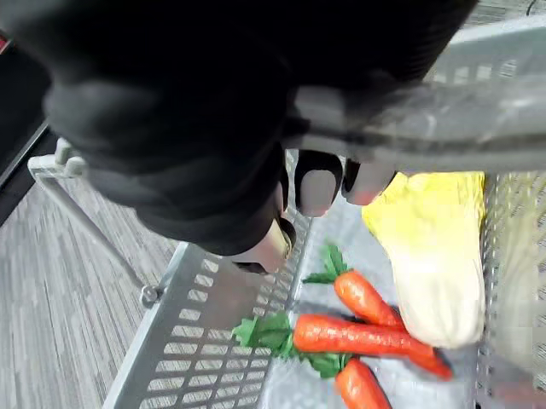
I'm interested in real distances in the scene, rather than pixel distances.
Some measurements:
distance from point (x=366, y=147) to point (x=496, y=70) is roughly 18 cm
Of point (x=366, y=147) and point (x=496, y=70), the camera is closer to point (x=366, y=147).
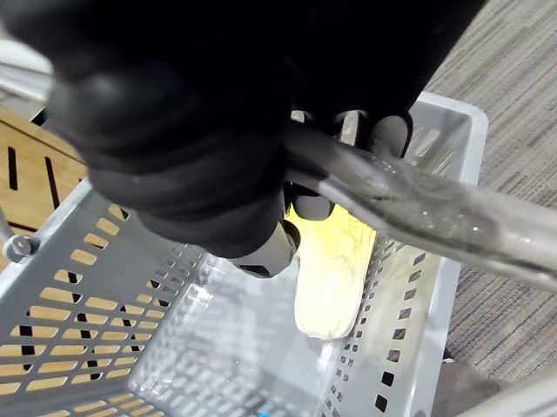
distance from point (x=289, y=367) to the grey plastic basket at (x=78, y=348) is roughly 22 cm
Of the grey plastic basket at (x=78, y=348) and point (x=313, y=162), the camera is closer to point (x=313, y=162).
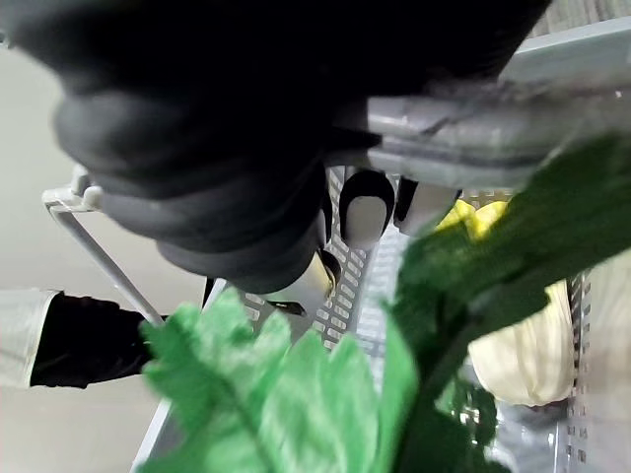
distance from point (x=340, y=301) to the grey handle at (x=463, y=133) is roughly 30 cm
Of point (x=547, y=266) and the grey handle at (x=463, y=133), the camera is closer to the grey handle at (x=463, y=133).
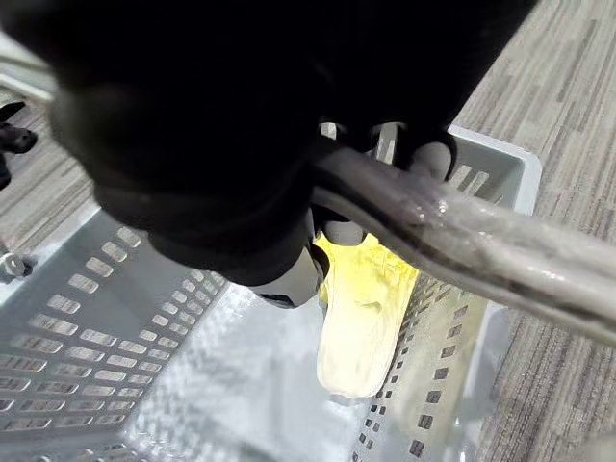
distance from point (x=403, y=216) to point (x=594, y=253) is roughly 4 cm
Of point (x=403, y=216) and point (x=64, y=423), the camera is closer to point (x=403, y=216).
